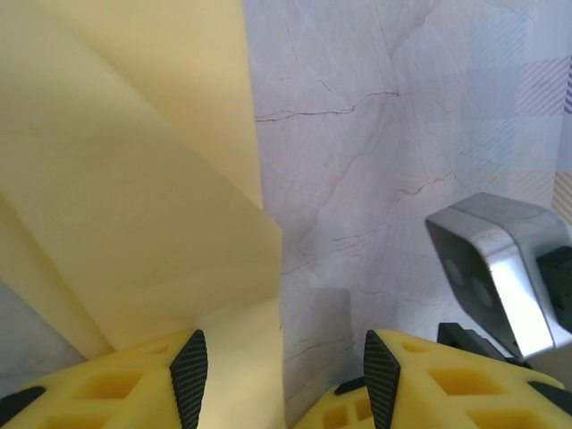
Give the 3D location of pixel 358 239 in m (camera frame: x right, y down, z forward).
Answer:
(0.033, 0.010, 0.150)

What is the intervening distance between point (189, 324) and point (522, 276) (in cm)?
9.0

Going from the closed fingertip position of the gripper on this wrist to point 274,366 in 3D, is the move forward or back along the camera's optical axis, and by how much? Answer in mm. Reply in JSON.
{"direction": "forward", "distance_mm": 27}

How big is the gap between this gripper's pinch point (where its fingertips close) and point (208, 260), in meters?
0.031

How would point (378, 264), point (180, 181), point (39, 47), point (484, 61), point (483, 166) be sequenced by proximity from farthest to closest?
1. point (483, 166)
2. point (484, 61)
3. point (378, 264)
4. point (180, 181)
5. point (39, 47)

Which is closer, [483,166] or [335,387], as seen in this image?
[335,387]

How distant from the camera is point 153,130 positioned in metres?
0.082

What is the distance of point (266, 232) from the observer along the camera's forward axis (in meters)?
0.110

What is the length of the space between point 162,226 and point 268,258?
38 mm

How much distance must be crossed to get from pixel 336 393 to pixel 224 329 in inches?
2.60

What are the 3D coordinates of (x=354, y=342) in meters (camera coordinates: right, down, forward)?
(0.033, 0.057, 0.157)

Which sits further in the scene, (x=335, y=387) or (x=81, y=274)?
(x=335, y=387)

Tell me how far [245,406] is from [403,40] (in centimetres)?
16.1

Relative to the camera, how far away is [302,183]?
0.120 metres

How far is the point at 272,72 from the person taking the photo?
10.5 centimetres

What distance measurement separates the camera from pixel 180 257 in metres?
0.090

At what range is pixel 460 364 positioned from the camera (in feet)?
0.227

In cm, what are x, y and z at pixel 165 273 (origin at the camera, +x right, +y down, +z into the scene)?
(-2.9, 1.4, 8.8)

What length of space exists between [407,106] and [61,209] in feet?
0.497

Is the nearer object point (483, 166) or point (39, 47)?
point (39, 47)

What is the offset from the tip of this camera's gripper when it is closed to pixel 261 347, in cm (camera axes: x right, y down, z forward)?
(-0.7, 0.8, 2.1)

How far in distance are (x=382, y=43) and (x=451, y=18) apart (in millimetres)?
78

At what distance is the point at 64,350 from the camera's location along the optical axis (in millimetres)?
73

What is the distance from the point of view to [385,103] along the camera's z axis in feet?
0.500

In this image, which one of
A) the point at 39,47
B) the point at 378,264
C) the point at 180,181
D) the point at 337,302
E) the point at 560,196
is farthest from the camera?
the point at 560,196

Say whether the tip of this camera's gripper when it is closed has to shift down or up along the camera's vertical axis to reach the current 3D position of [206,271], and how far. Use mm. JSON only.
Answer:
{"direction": "up", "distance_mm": 20}

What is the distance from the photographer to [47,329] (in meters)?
0.071
